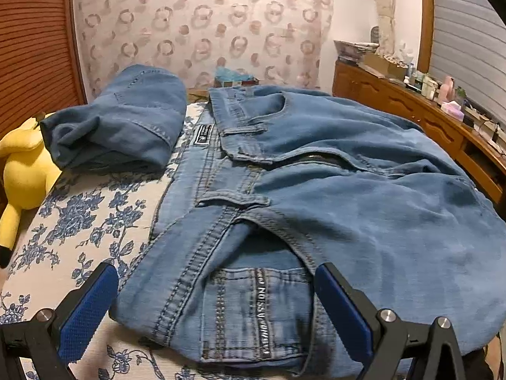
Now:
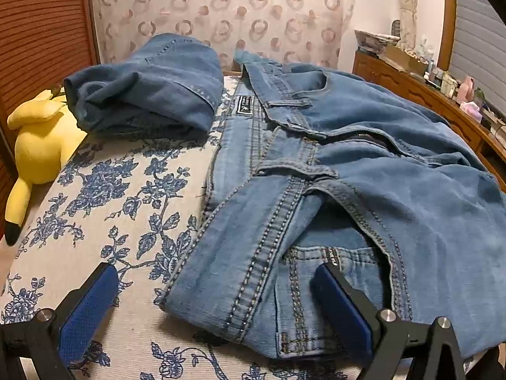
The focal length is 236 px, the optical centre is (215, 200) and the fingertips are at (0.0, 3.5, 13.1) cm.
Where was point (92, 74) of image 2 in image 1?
[64, 116]
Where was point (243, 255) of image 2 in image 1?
[172, 277]
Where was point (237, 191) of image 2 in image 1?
[176, 222]
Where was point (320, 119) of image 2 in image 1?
[273, 143]
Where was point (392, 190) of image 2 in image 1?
[332, 211]
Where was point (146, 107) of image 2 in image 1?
[109, 146]
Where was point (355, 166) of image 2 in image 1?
[297, 189]
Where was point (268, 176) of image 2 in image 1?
[206, 206]
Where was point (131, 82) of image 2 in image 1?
[94, 125]
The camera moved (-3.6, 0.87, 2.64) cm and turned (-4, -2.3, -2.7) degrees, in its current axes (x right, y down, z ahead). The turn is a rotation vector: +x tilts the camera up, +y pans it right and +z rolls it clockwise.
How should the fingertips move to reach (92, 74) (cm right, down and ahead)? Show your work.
In image 1: (64, 116)
Lens distortion: too large to triangulate
Depth by eye ~ 19.0 cm
Right of the camera ~ -12.4 cm
Down from the camera ~ -12.9 cm
From the fingertips = (right, down, depth) - fingertips = (-12.4, -12.9, 19.0) - (0.0, 3.5, 13.1) = (-12.4, -16.4, 5.9) cm
Between the fingers? no
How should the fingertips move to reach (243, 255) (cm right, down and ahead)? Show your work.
In image 1: (172, 277)
Lens distortion: small
Without the rotation = (172, 277) rotated by (4, 2.3, 2.7) degrees = (179, 257)
Parallax in x = 179 - 243 = -64 px
Pixels from centre = 179 - 215 = -36 px
Depth = (focal length * move right - pixels from centre * move ahead) / parallax = (236 * (-3.6) - (-36) * 2.64) / (-64) = (-849.6 - (-95.04)) / (-64) = -754.56 / (-64) = 11.8 cm
Right of the camera = (x - centre x) * depth / focal length = (243 - 215) * 11.8 / 236 = 1.4 cm
Down from the camera = (y - centre y) * depth / focal length = (255 - 200) * 11.8 / 236 = 2.8 cm
From the fingertips = (right, down, depth) - fingertips = (1.4, 2.8, 11.8) - (0.0, 3.5, 13.1) = (1.4, -0.7, -1.3) cm
Between the fingers? maybe
